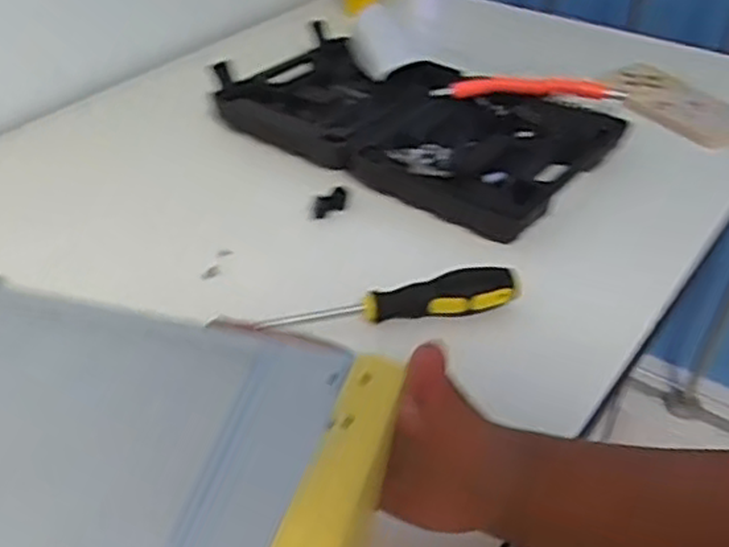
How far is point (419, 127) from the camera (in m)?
0.69
